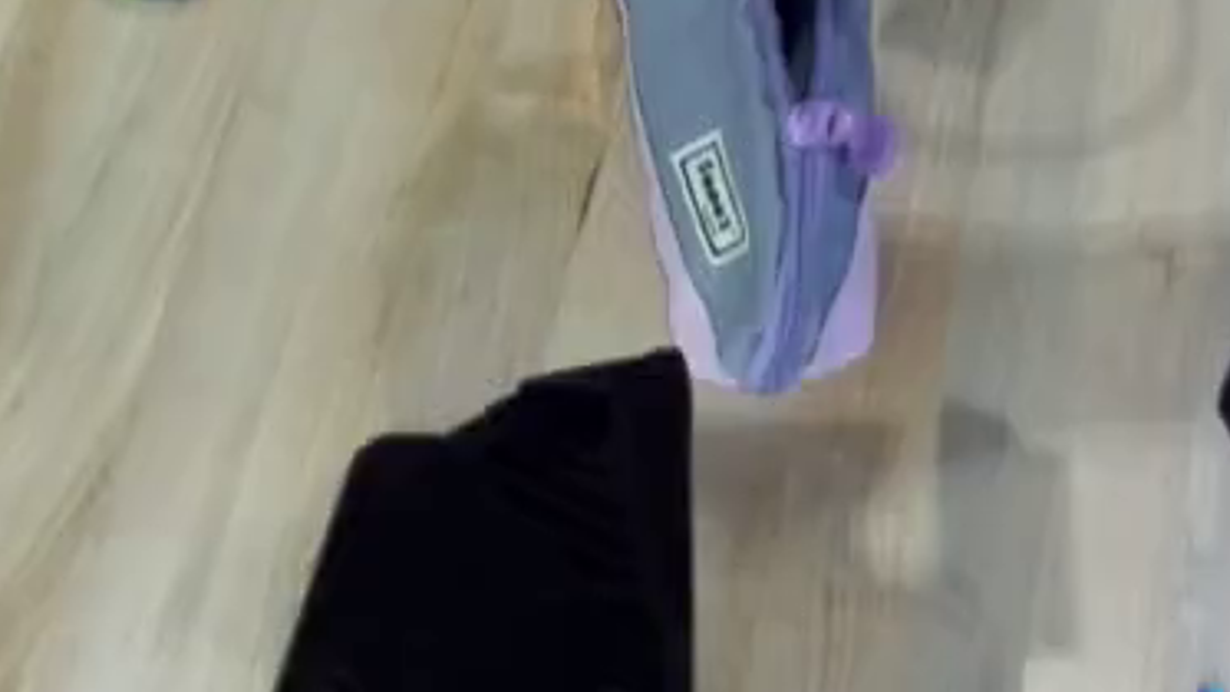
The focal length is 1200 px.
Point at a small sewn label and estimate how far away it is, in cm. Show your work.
Location: (700, 159)
Edge pixels: (694, 142), (733, 257)
Size in pixels = √((733 − 694)² + (257 − 142)²) = 121 px
Actual size ≈ 3.9 cm
Depth = focal length × actual size ÷ size in pixels = 1200 × 3.9 ÷ 121 = 38.7 cm
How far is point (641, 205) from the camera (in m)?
0.439
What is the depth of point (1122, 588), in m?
0.410
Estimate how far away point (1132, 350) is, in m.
0.428
